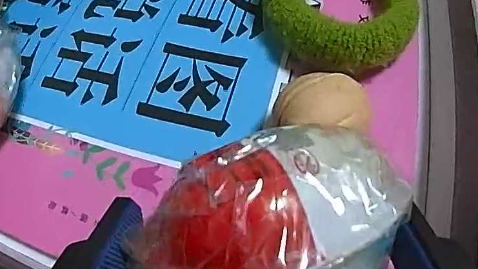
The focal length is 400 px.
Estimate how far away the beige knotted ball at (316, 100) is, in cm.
13.3
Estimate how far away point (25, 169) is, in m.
0.14
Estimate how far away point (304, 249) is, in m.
0.07
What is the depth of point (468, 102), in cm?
13.5
